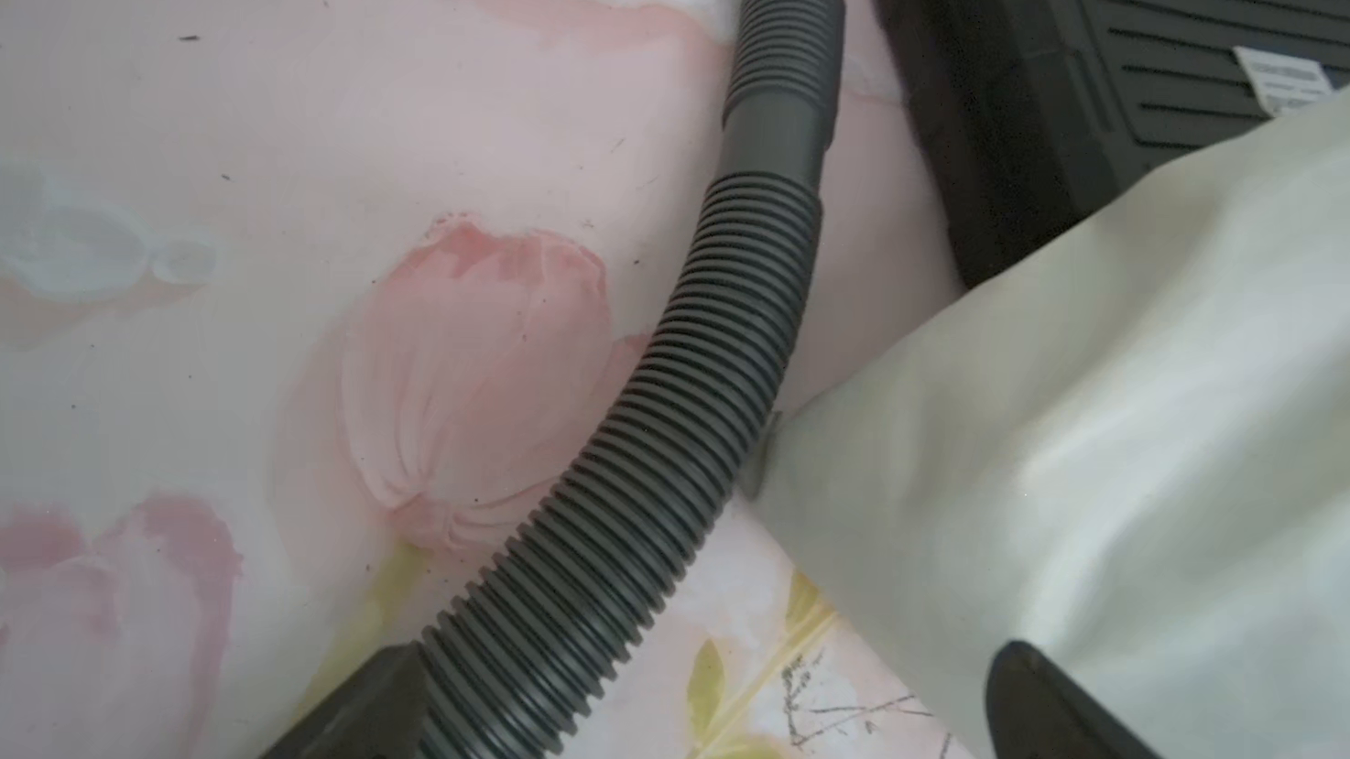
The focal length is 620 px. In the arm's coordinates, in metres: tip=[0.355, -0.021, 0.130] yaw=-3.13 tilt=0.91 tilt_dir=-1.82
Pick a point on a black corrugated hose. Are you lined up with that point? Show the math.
Black corrugated hose: pixel (529, 639)
Where the gripper would land if lowered straight down: (615, 651)
Offset right in the picture ~ -0.022 m
Offset up in the picture ~ 0.003 m
Picture right, in the arm's axes = (cos(yaw), sin(yaw)) = (cos(-3.13), sin(-3.13)) = (-1.000, -0.012)
Picture up, in the arm's axes = (-sin(yaw), cos(yaw)) = (0.012, -1.000)
Move = offset right * picture right + offset up * picture up = -0.022 * (-1.000, -0.012) + 0.003 * (0.012, -1.000) = (0.022, -0.003) m
New position = tip + move = (0.355, -0.021) + (0.022, -0.003) = (0.377, -0.024) m
Length of the move = sqrt(0.022**2 + (-0.003)**2) = 0.022 m
Lined up (within 0.02 m)? 0.022 >= 0.02, so no
